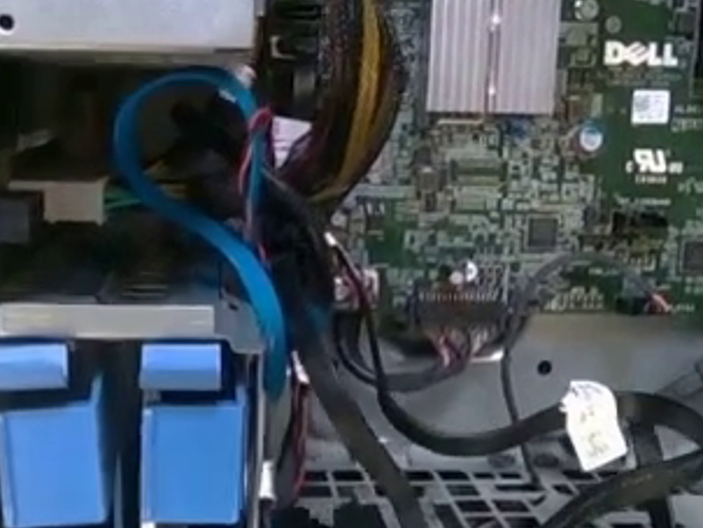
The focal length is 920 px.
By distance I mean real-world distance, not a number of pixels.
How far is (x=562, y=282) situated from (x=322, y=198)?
0.120 meters

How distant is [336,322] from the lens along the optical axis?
0.330 m

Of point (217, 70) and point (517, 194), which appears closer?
point (217, 70)

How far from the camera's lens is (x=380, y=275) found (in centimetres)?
32.9

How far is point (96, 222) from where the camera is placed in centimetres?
23.4

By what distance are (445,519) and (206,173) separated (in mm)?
145

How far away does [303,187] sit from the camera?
0.255 meters

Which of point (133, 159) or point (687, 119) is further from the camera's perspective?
point (687, 119)

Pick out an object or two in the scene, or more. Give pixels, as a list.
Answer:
- thin blue wire [124,143]

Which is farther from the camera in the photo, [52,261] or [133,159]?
[133,159]

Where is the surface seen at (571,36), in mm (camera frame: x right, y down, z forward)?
(74, -78, 324)

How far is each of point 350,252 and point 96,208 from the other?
112 mm

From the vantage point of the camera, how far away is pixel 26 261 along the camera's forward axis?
0.714 feet

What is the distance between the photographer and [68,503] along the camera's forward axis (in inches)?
7.41

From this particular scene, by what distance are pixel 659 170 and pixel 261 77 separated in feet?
0.476

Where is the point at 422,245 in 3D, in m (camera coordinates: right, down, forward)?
(0.024, -0.007, 0.330)

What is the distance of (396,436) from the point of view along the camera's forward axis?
1.151 feet

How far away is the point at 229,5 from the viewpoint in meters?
0.166
